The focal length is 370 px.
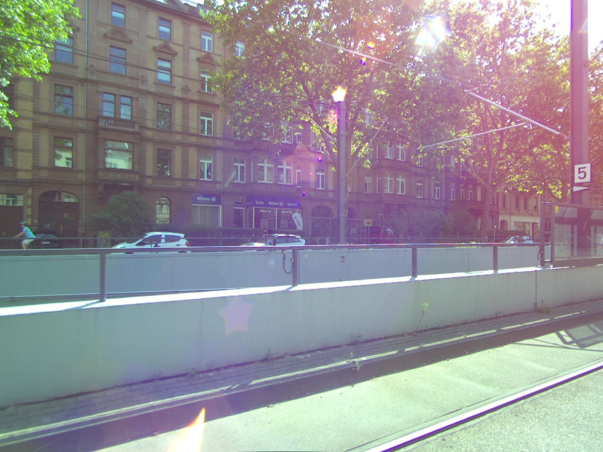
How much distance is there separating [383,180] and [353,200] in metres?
4.91

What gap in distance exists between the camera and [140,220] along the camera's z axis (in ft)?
80.0

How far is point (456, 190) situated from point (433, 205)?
15.5ft

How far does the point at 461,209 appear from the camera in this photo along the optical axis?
137 feet

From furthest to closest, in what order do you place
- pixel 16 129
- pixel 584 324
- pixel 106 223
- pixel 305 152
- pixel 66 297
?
pixel 305 152, pixel 16 129, pixel 106 223, pixel 66 297, pixel 584 324

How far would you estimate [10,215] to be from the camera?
24593 mm

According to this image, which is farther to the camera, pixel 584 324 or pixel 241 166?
pixel 241 166

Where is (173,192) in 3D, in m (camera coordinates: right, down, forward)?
(-10.70, -2.71, 30.48)

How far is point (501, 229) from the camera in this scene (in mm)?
46638

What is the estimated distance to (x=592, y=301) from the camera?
755cm

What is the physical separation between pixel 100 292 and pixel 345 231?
9.03 m

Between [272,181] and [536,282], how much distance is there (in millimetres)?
28306

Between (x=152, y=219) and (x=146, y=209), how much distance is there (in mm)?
3819

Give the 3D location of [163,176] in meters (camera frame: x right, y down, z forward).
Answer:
(-11.36, -3.91, 30.05)

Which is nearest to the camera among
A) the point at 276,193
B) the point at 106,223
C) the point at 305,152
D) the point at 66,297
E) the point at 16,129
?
the point at 66,297

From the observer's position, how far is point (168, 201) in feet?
99.9

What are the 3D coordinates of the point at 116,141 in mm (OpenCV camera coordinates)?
(-13879, -6091, 27199)

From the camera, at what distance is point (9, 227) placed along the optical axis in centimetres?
2460

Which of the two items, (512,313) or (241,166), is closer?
(512,313)

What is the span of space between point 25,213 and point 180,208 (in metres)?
10.7

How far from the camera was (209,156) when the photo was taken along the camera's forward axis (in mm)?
32397

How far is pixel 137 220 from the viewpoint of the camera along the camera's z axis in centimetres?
2471

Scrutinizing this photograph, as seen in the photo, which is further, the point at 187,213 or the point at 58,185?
the point at 187,213
